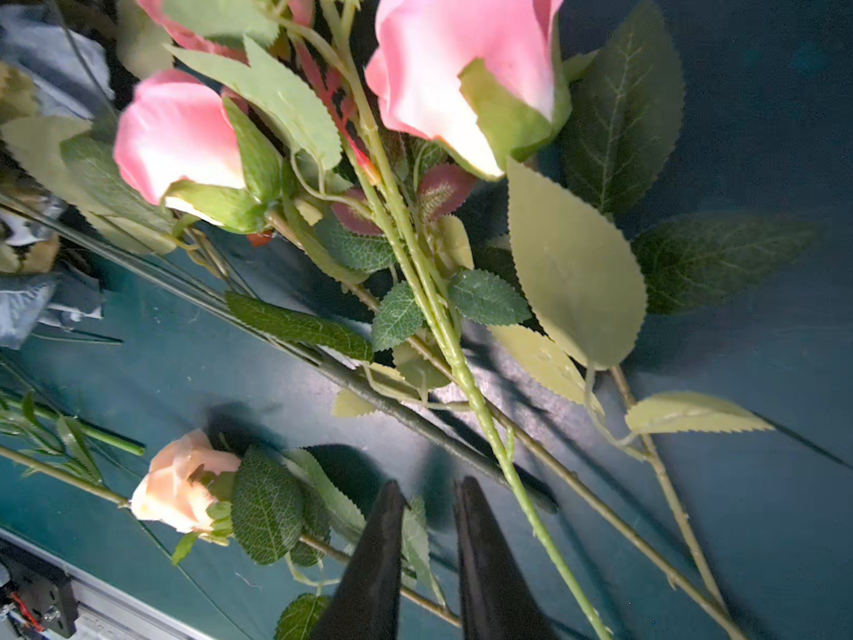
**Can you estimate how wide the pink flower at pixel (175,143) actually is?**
It measures about 4.3 centimetres.

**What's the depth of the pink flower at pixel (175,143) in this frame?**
I'd estimate 12.9 centimetres.

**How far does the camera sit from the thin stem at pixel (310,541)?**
I'd estimate 19.4 centimetres.

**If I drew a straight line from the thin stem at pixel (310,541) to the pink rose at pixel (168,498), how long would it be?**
About 7.6 centimetres, straight-line.

